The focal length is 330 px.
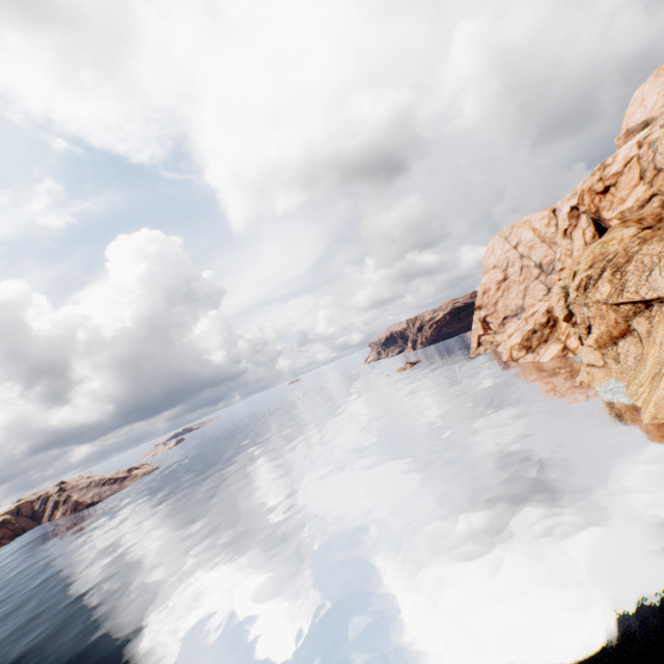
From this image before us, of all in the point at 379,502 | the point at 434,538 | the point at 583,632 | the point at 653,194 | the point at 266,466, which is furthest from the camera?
the point at 266,466

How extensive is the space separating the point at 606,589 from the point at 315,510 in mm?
26518

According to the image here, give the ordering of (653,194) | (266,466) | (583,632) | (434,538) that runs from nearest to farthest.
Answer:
(583,632)
(434,538)
(653,194)
(266,466)

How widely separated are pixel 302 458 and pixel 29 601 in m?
41.8

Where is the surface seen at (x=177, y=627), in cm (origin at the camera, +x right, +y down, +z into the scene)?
(-1231, 2359, 2653)

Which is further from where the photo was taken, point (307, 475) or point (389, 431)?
point (389, 431)

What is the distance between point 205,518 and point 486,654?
44496 mm

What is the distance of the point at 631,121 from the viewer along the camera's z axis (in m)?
64.4

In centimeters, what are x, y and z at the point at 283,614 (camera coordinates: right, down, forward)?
(-333, 1953, 2294)

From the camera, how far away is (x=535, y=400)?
40.6 meters

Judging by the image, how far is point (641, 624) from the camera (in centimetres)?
1373

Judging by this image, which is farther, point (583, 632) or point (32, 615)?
point (32, 615)

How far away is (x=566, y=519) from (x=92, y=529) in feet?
298

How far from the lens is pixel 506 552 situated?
20.2m

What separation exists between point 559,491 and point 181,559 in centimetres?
4000

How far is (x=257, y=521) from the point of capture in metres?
40.2

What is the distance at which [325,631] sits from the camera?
65.9 ft

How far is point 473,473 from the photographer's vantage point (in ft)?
99.9

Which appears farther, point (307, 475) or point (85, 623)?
point (307, 475)

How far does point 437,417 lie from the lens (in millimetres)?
49875

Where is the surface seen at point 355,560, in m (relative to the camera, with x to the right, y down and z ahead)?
(1.78, 17.46, 25.34)

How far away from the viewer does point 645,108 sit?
62125 millimetres

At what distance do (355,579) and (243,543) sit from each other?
17.9 m
